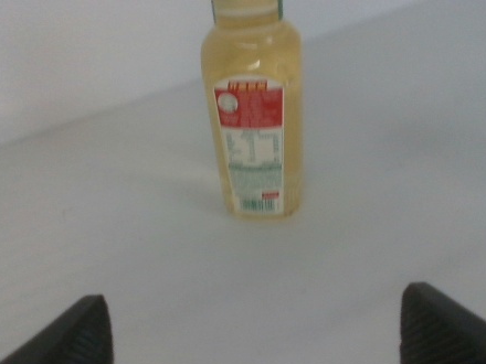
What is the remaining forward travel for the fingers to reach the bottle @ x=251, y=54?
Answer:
20.0 centimeters in the pointing direction.
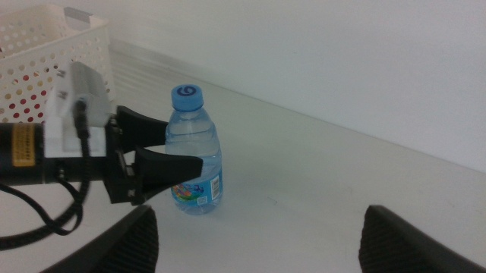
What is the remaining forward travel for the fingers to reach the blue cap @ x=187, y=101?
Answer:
22.7 centimeters in the pointing direction.
